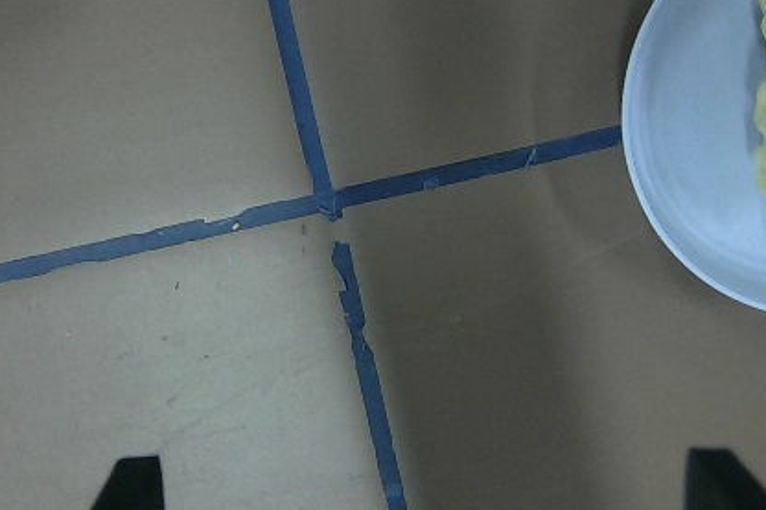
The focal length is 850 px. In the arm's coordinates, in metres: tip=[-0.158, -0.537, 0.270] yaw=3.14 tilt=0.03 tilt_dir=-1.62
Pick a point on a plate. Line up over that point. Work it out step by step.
Plate: pixel (696, 72)
Where the gripper would land: (374, 233)
Gap right in the picture ≈ 0.162 m
Gap up in the picture ≈ 0.081 m
Picture right, in the arm's axes = (cos(yaw), sin(yaw)) = (cos(3.14), sin(3.14)) = (-1.000, 0.002)
Picture up, in the arm's axes = (-sin(yaw), cos(yaw)) = (-0.002, -1.000)
Move = gap right × picture right + gap up × picture up = 0.162 × (-1.000, 0.002) + 0.081 × (-0.002, -1.000) = (-0.162, -0.081) m
Goal = tip + move = (-0.158, -0.537) + (-0.162, -0.081) = (-0.320, -0.618) m
Distance to move = √((-0.162)² + (-0.081)²) = 0.181 m
Lined up before the move (within 0.02 m)? 0.181 ≥ 0.02, so no
